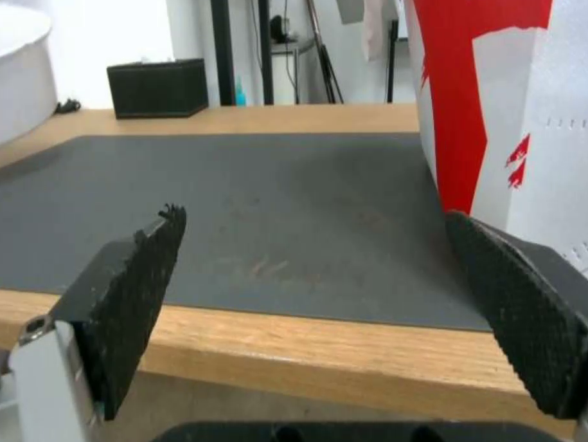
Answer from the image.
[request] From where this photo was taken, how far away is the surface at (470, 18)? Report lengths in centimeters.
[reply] approximately 19.5 centimeters
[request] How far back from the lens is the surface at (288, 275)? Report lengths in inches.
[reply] approximately 10.3 inches
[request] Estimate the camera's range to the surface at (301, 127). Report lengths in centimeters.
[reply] approximately 62.2 centimeters
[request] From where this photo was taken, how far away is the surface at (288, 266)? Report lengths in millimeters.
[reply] approximately 270 millimeters
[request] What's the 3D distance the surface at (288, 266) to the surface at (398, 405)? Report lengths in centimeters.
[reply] approximately 11.6 centimeters
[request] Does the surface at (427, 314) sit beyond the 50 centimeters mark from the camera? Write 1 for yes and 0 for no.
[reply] 0
